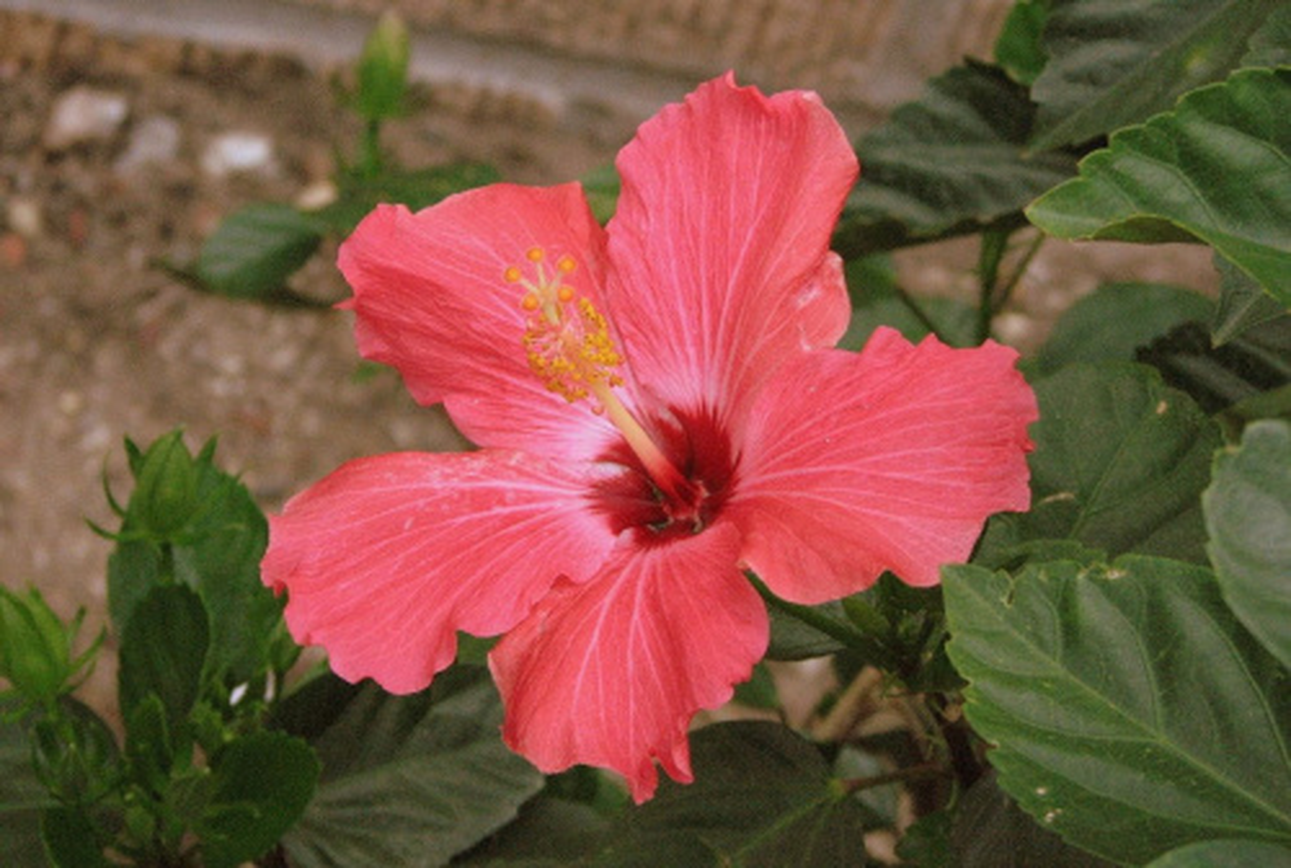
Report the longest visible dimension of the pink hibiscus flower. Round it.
Around 11 centimeters
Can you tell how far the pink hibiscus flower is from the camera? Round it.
Around 32 centimeters
